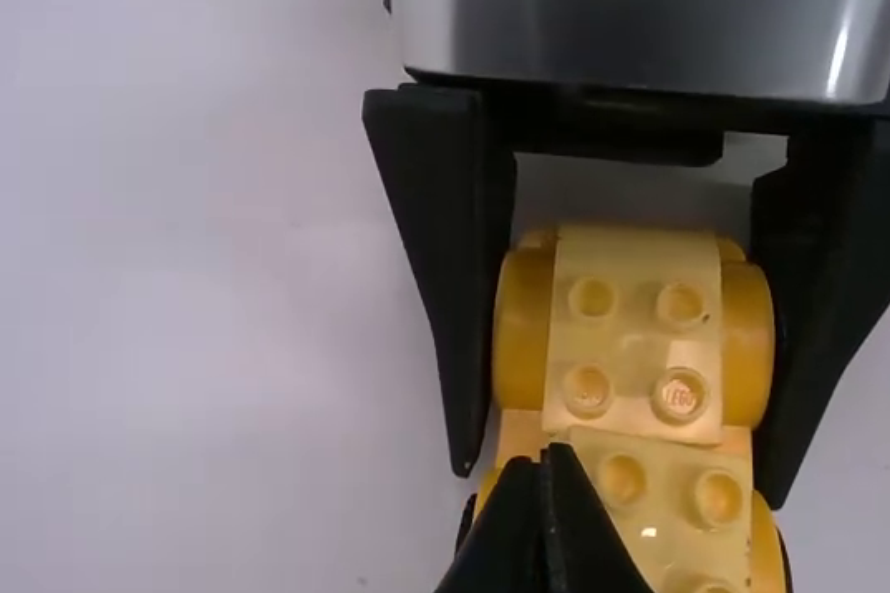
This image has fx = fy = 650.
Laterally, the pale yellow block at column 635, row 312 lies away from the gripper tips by 1.8 cm right.
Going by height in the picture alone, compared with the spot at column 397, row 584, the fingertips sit higher.
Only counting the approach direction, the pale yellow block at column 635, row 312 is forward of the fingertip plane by 3.3 cm.
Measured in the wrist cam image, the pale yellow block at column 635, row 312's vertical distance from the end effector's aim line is 1.0 cm up.
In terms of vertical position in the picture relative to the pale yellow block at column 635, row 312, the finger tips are further down.
